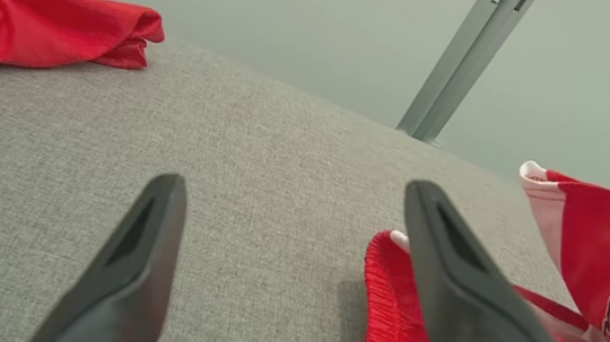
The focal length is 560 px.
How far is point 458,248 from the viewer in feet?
0.310

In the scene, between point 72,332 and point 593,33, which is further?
point 593,33

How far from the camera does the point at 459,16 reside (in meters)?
0.708

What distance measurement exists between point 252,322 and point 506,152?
2.270 feet

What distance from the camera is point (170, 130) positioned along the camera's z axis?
0.319 metres

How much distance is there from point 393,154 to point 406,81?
1.162 feet

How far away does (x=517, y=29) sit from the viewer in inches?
28.70

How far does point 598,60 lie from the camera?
758mm

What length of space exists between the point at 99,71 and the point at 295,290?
0.611 feet

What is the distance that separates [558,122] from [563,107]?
2.4 cm

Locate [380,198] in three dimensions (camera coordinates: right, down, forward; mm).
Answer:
(49, 18, 368)

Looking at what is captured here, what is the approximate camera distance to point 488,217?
41.4 cm

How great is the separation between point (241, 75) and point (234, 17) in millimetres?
268

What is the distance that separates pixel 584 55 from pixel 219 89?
57.6 cm

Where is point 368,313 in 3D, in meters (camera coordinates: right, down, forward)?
(0.030, 0.067, 0.262)

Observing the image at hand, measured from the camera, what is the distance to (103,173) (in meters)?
0.267

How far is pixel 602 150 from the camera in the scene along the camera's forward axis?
842 mm

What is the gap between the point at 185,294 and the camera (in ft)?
0.774

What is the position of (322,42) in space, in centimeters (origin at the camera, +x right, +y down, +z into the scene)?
(2.2, -16.5, 70.9)
